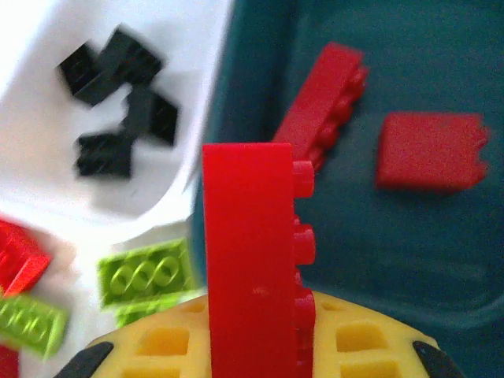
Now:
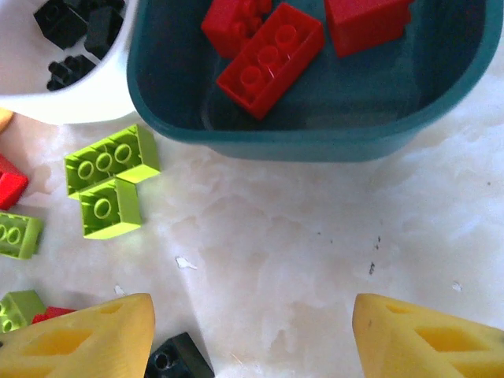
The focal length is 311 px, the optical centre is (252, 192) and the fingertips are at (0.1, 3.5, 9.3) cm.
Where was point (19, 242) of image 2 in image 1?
[44, 337]
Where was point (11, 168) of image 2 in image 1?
[32, 247]
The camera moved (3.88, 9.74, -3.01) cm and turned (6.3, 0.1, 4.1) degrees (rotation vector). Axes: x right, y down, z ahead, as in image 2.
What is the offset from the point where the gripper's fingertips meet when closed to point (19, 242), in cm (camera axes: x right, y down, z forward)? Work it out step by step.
Match in image 1: (44, 337)
Lens distortion: small
Corrected for the turn = (44, 337) rotated by (-6.3, -0.1, -4.1) degrees = (43, 397)
Parallax in y = 397 − 242 = 155 px
Pixels from centre = 397 − 192 = 205 px
Depth = (focal length × move down − pixels from centre × move ahead) / parallax = (311 × 9.74 − 205 × (-3.01)) / 155 = (3029.14 − (-617.05)) / 155 = 3646.19 / 155 = 23.5 cm
Right of the camera ≈ -17.9 cm
Down from the camera ≈ 3.9 cm
From the fingertips = (right, down, depth) − fingertips = (-17.9, 3.9, 23.5) − (0.1, 3.5, 9.3) = (-18.0, 0.4, 14.2) cm
If I closed now, would that point be between the fingertips? no
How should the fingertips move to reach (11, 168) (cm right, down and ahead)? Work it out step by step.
Match in image 1: (32, 247)
Lens distortion: small
Corrected for the turn = (32, 247) rotated by (-6.3, -0.1, -4.1) degrees = (31, 299)
Parallax in y = 299 − 168 = 131 px
Pixels from centre = 299 − 192 = 107 px
Depth = (focal length × move down − pixels from centre × move ahead) / parallax = (311 × 9.74 − 107 × (-3.01)) / 131 = (3029.14 − (-322.07)) / 131 = 3351.21 / 131 = 25.6 cm
Right of the camera ≈ -20.1 cm
Down from the camera ≈ -2.0 cm
From the fingertips = (right, down, depth) − fingertips = (-20.1, -2.0, 25.6) − (0.1, 3.5, 9.3) = (-20.2, -5.5, 16.3) cm
If I closed now, would that point be between the fingertips? no
